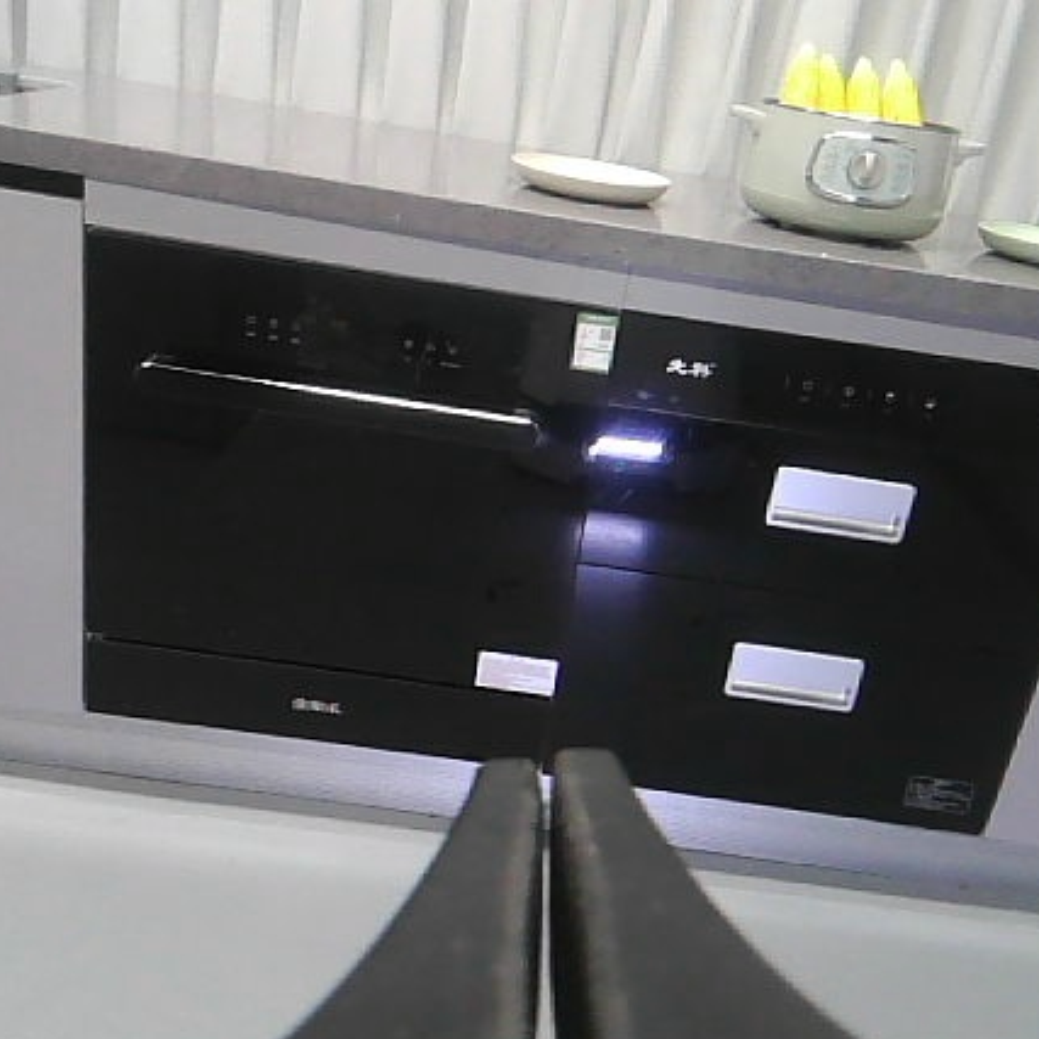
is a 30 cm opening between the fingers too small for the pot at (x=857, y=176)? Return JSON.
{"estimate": false}
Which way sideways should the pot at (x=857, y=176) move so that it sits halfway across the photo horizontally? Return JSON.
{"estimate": "left"}
